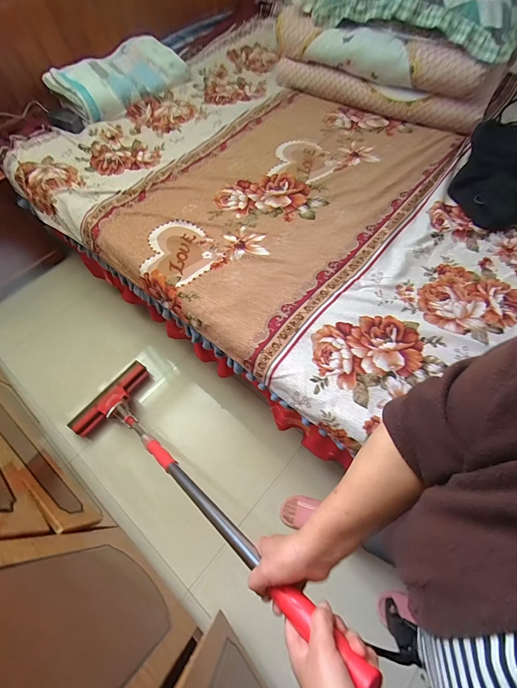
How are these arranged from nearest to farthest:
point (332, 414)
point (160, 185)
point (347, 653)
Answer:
point (347, 653) → point (332, 414) → point (160, 185)

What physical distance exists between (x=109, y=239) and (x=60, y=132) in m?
0.587

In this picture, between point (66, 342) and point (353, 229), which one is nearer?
point (353, 229)

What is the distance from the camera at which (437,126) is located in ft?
3.918

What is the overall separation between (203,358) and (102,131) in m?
0.967

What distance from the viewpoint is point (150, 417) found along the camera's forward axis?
1.258 meters

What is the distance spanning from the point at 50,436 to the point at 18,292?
28.76 inches

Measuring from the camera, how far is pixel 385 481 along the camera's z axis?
1.122 ft

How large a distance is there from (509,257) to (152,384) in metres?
1.271

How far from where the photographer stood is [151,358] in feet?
4.245

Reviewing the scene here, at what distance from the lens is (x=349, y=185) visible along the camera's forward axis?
1054 mm

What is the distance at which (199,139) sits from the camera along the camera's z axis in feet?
4.023

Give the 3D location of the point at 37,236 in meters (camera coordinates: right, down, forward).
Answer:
(-0.950, -0.465, 1.356)

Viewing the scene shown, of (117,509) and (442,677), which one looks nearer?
(442,677)

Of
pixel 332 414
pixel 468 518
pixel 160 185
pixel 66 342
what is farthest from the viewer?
pixel 66 342

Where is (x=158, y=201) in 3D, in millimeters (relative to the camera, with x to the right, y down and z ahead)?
(-328, -466, 1032)

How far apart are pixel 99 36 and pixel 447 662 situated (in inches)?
84.03

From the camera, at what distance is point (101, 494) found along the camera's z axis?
3.490 feet

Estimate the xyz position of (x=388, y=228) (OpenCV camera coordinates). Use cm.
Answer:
(39.4, -35.2, 95.8)

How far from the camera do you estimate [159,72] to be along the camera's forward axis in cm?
130.4

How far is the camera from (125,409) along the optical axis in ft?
3.489

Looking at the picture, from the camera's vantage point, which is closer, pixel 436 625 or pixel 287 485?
pixel 436 625

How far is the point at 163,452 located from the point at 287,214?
78.9cm
